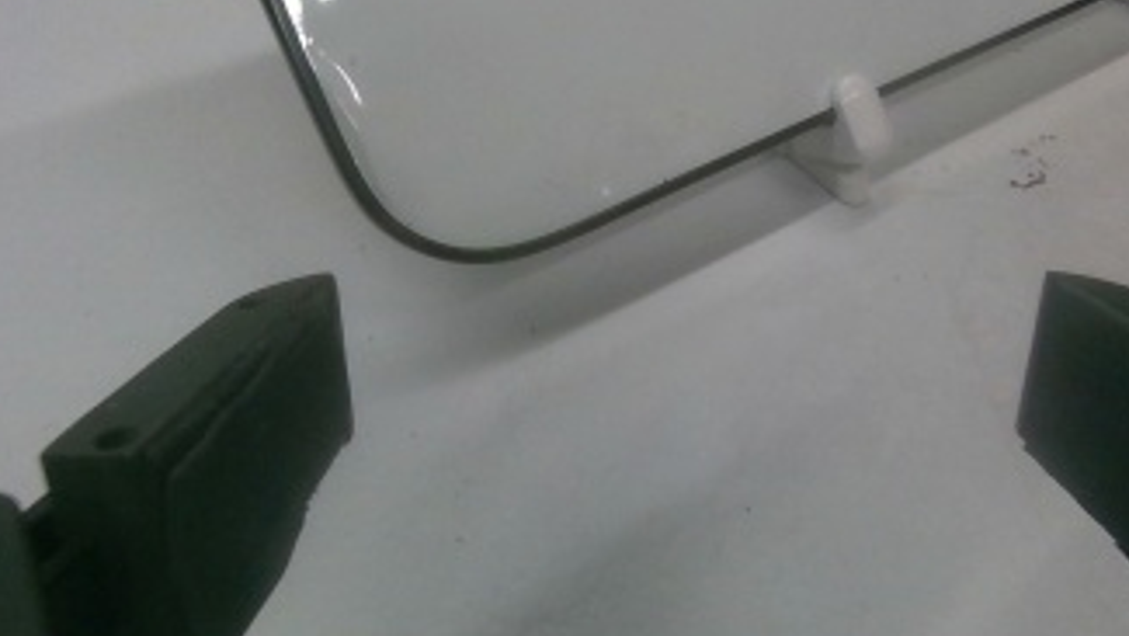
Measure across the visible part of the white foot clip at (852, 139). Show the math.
Real span: about 2.6 cm
Endpoints: (821, 181), (880, 104)
Span in the image = sqrt((880 - 821)^2 + (181 - 104)^2) = 97 px
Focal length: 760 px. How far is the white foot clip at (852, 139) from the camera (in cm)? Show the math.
Distance = focal length * real span / span in the image = 760 * 2.6 / 97 = 20.4 cm
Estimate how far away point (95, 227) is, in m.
0.209
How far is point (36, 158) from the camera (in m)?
0.228
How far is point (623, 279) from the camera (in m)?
0.196
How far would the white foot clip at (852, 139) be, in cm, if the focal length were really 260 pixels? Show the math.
Distance = focal length * real span / span in the image = 260 * 2.6 / 97 = 7.0 cm
